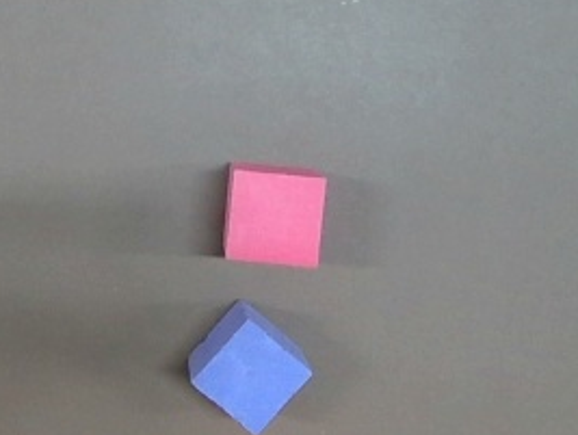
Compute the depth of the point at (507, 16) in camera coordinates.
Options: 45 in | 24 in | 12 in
24 in

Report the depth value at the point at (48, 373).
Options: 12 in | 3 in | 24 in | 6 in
24 in

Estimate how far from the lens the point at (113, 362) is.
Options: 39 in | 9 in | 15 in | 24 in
24 in

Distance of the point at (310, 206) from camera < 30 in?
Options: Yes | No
Yes

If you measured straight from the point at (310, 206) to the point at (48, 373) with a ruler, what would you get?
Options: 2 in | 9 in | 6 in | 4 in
9 in

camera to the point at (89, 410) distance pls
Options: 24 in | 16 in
24 in

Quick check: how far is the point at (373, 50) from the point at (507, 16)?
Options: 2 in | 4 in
4 in

